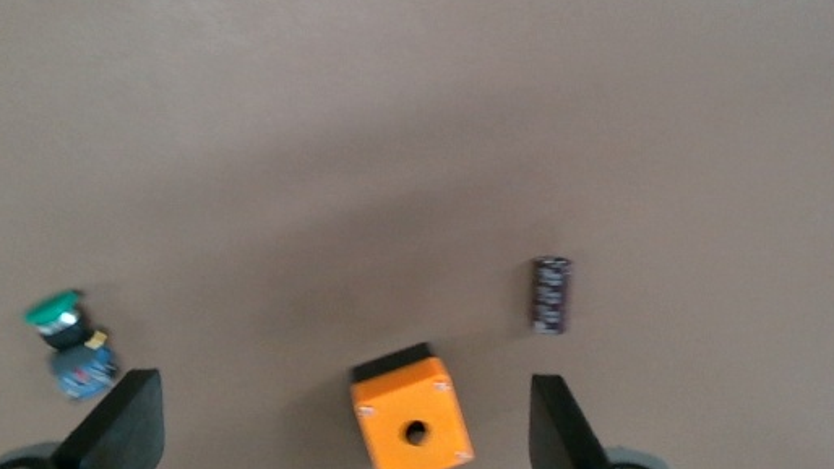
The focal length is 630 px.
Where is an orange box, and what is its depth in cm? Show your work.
Location: (406, 401)
Opposite edges: (363, 431), (457, 399)
Apparent size = sqrt((457 - 363)^2 + (431 - 399)^2) = 99 px
True size ≈ 7.7 cm
Distance from the camera = focal length * true size / apparent size = 630 * 7.7 / 99 = 49.0 cm
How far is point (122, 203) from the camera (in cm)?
48.6
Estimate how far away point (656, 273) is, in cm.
57.2
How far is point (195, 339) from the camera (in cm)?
51.1
